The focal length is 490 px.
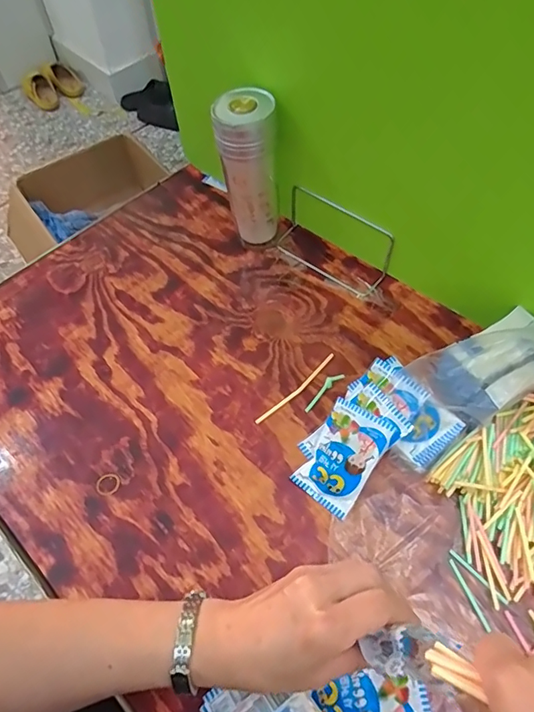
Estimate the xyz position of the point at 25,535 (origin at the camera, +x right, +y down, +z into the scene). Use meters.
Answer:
(-0.238, 0.177, 0.479)

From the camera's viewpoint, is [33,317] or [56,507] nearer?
[56,507]

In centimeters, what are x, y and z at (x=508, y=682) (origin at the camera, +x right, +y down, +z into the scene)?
(11.1, 15.0, 22.5)

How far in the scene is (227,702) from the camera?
1.263ft

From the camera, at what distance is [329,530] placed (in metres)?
0.463

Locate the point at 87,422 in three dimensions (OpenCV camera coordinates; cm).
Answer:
(-20.0, 7.4, 54.1)

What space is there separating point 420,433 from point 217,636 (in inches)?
11.07

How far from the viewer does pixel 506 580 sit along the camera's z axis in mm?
444

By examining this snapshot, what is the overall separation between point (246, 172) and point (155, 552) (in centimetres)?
41.2

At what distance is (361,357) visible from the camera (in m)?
0.575

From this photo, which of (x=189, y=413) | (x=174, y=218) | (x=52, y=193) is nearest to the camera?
(x=189, y=413)

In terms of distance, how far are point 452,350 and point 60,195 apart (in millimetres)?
1013

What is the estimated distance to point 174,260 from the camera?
0.650 meters

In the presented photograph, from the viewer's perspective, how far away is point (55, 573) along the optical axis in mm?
464

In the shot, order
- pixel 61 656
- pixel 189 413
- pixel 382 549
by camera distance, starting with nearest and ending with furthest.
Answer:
pixel 61 656 < pixel 382 549 < pixel 189 413

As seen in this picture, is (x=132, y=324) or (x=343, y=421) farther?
(x=132, y=324)

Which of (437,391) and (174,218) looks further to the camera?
(174,218)

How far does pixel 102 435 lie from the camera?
532mm

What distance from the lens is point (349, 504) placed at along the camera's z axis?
479mm

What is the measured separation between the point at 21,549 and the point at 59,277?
34.2cm

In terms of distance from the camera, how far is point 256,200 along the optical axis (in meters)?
0.591

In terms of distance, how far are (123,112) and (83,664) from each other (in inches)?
74.03

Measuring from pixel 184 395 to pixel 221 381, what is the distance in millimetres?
46
